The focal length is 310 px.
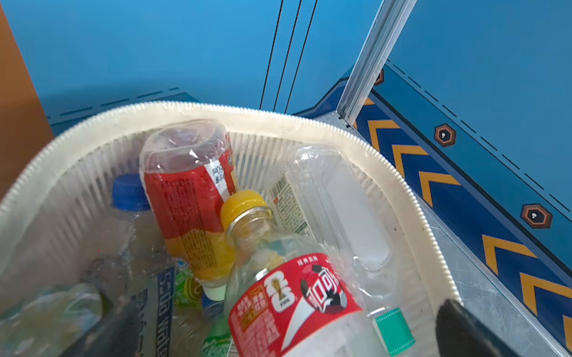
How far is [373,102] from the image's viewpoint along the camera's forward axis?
727 millimetres

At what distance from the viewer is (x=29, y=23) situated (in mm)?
284

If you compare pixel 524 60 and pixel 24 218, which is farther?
pixel 524 60

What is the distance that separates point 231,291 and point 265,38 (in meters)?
0.396

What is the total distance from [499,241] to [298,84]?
487mm

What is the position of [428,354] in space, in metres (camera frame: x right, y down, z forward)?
(0.086, 0.098, 0.198)

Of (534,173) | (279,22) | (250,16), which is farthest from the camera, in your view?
(534,173)

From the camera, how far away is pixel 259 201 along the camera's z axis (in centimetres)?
20.0

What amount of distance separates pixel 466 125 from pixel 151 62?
55.3 cm

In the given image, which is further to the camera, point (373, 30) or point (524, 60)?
point (373, 30)

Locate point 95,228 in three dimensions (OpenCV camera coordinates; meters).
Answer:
(-0.140, 0.033, 0.234)

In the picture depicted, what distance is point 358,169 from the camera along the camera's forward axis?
25.3 cm

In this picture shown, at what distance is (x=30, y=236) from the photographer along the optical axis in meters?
0.173

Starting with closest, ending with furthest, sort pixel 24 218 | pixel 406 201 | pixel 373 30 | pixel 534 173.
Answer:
pixel 24 218 → pixel 406 201 → pixel 534 173 → pixel 373 30

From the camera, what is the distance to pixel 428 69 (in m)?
0.594

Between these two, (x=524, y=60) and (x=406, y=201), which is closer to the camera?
(x=406, y=201)

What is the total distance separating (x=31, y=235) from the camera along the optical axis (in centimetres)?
17.4

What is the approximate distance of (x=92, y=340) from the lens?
0.270 feet

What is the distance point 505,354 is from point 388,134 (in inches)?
27.33

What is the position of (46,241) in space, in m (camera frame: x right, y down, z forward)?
(-0.142, 0.034, 0.189)

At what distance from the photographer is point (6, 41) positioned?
0.284m

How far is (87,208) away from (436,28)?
60.9 centimetres

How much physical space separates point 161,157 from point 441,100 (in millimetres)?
572
